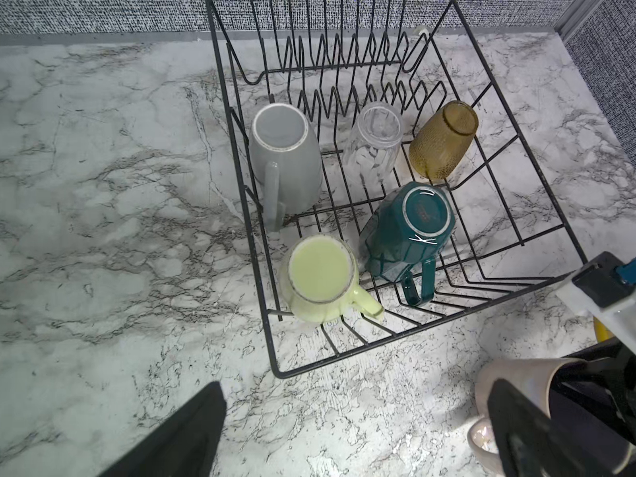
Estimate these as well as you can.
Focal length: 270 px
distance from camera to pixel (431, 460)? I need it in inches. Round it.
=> 11 inches
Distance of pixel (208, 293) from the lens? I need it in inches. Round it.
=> 13 inches
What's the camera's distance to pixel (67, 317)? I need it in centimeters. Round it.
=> 32 centimeters
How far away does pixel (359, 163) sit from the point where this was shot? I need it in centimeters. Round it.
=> 34 centimeters
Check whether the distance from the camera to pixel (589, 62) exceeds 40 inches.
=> no
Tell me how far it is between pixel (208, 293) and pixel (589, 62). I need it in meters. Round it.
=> 0.88 meters
